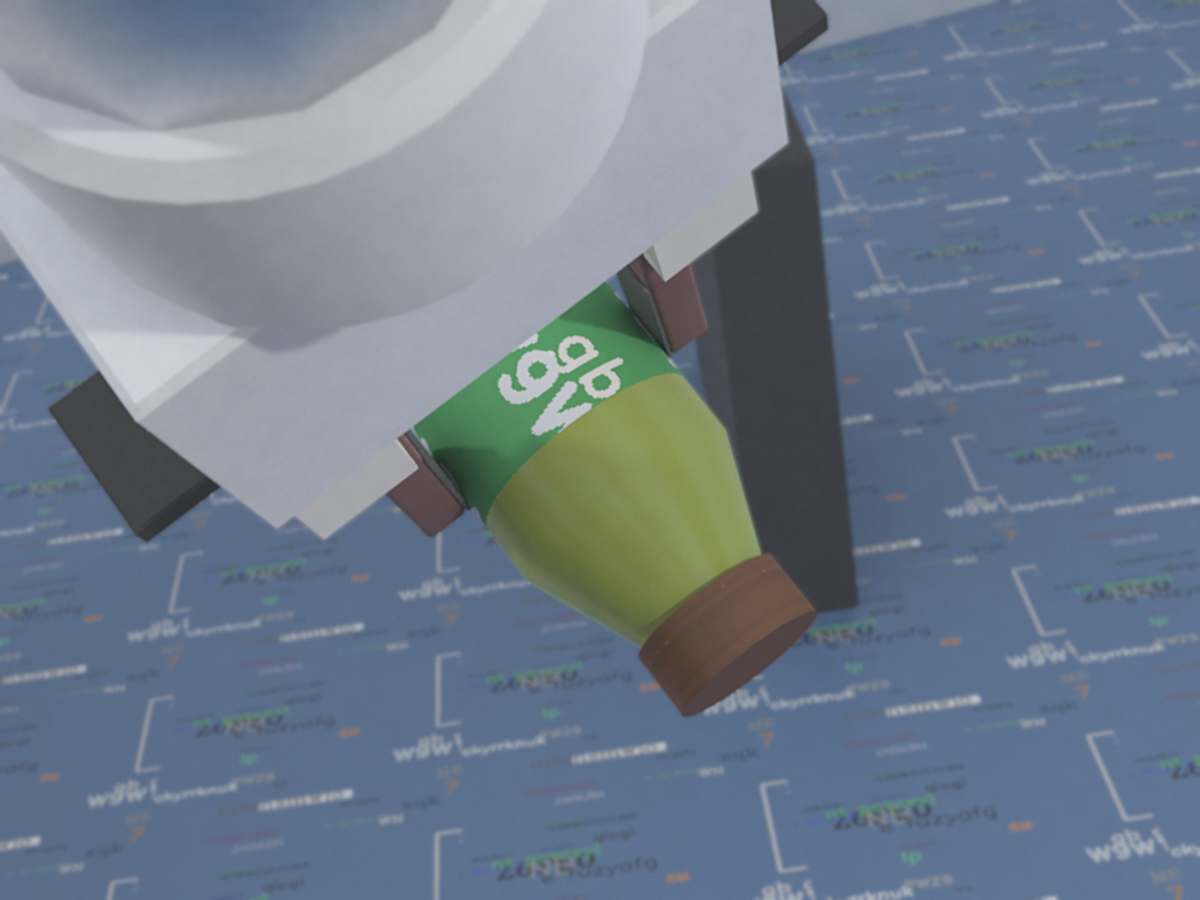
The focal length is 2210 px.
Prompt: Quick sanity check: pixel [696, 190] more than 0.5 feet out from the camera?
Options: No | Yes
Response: Yes

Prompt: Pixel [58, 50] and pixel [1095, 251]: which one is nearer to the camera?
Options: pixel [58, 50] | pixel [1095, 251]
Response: pixel [58, 50]

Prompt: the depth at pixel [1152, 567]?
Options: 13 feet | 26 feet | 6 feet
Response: 6 feet

